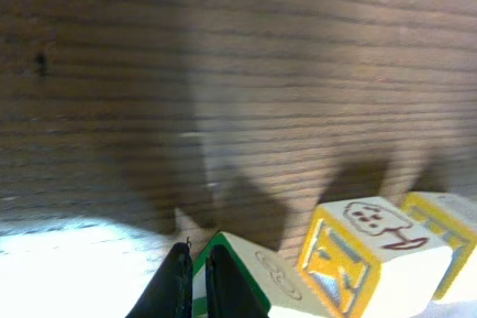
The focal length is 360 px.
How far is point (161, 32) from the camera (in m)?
0.08
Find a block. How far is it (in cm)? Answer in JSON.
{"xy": [374, 262], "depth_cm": 9.9}
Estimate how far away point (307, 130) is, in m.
0.10
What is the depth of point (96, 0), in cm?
6.9
